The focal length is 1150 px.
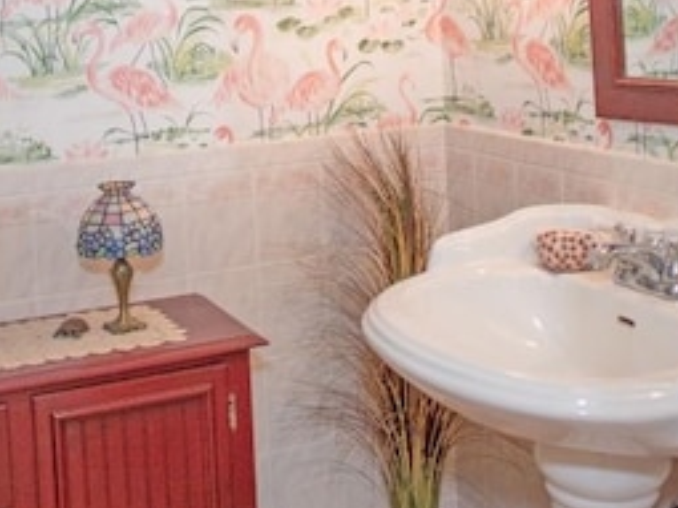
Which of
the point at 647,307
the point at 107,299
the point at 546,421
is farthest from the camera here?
the point at 107,299

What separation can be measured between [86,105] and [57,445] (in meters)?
0.76

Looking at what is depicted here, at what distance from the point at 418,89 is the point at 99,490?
4.12ft

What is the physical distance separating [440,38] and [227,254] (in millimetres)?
769

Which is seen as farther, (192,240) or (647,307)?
(192,240)

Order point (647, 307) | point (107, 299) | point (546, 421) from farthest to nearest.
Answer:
point (107, 299) > point (647, 307) > point (546, 421)

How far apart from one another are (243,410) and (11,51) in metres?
0.91

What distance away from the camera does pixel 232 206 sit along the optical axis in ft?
8.82

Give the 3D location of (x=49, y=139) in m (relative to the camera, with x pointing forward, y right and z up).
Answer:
(2.49, -0.64, 0.25)

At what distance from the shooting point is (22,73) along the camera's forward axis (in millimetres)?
2445

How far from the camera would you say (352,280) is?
283cm

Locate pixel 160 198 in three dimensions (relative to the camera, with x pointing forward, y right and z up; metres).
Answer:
(2.62, -0.41, 0.13)

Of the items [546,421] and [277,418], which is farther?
[277,418]

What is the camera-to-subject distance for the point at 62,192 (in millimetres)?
2516

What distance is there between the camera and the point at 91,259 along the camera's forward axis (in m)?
2.44

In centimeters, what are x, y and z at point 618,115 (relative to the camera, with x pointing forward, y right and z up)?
(230, 55, 28)

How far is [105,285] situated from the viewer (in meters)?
2.58

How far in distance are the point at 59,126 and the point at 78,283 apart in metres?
0.35

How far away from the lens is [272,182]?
8.93ft

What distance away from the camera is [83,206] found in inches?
99.8

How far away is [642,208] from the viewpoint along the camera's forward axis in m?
2.27

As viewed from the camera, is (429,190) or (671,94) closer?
(671,94)

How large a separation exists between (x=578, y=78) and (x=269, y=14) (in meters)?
0.73
